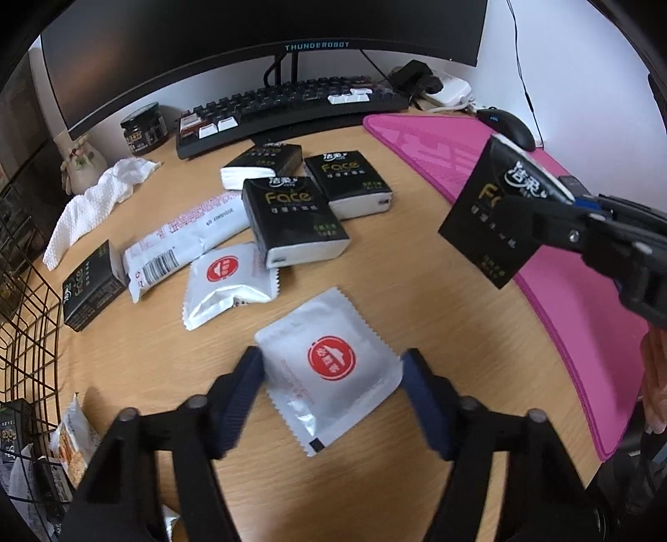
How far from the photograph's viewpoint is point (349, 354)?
0.119 metres

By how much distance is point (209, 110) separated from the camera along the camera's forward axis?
251 millimetres

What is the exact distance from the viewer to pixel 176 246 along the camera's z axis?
152 mm

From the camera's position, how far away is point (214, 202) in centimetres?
17.7

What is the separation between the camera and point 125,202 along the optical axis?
20.5cm

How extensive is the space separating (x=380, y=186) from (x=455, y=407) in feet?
0.479

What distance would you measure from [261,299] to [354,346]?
0.173ft

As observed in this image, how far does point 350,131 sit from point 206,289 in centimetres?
23.8

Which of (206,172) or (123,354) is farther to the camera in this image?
(206,172)

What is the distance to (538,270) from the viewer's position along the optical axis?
151 millimetres

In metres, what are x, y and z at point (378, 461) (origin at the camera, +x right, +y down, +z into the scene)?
(0.022, 0.083, 0.098)

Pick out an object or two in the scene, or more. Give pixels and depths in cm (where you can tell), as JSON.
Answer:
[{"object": "black wire basket", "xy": [21, 334]}, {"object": "white wet-wipe sachet", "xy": [329, 367], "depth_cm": 11.5}]

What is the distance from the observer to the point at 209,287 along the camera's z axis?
130 millimetres

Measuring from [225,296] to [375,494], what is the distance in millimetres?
126

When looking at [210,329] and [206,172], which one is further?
[206,172]

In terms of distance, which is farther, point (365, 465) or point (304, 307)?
point (304, 307)

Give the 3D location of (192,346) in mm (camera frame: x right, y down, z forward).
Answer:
(-78, 35, 127)

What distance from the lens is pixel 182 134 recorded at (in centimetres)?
22.8
